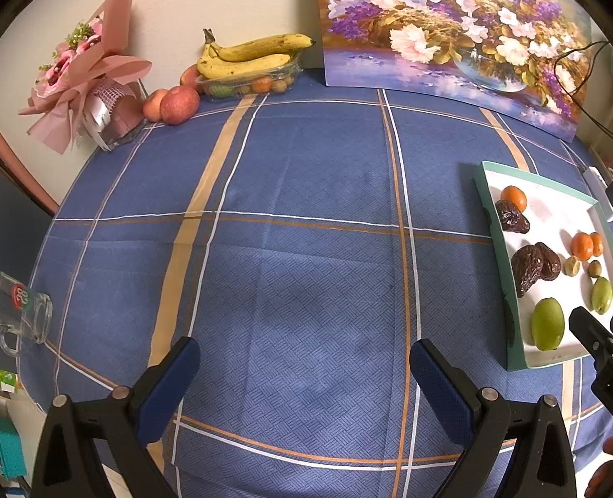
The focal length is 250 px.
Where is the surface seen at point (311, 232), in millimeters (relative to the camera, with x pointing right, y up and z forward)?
(5, 16, 244)

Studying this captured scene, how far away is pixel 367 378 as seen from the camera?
0.178 m

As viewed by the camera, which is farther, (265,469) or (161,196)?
(161,196)

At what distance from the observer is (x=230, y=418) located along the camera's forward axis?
0.555 feet

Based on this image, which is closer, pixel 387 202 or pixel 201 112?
pixel 387 202

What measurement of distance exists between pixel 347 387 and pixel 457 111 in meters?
0.445

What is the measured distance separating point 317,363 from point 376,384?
2.02 inches

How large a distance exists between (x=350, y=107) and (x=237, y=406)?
403mm

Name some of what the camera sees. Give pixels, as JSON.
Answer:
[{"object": "glass mug", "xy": [16, 309]}, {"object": "pink bouquet", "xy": [88, 78]}]

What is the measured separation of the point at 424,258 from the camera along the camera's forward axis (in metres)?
0.221

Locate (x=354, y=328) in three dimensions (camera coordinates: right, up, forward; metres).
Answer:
(0.040, -0.065, 0.198)

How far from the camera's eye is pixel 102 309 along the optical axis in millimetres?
226

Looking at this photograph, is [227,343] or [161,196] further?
[161,196]

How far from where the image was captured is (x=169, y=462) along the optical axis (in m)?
0.145

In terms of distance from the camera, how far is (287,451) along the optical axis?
15.3cm

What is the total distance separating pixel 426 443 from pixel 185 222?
32.8 centimetres

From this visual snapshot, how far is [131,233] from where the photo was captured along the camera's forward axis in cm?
27.3

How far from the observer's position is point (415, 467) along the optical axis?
13.3 cm
